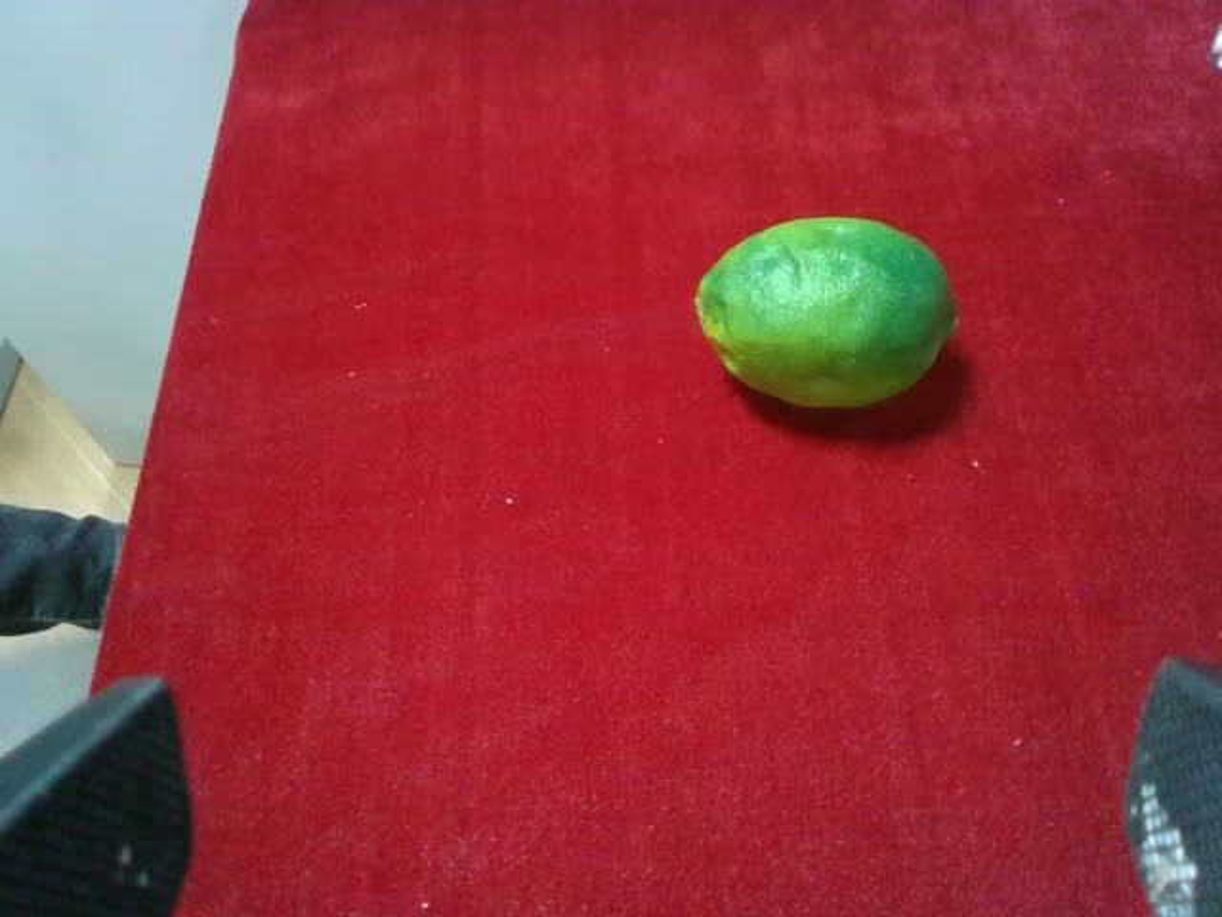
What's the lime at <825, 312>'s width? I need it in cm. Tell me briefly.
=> The span of the lime at <825, 312> from edge to edge is 8.3 cm.
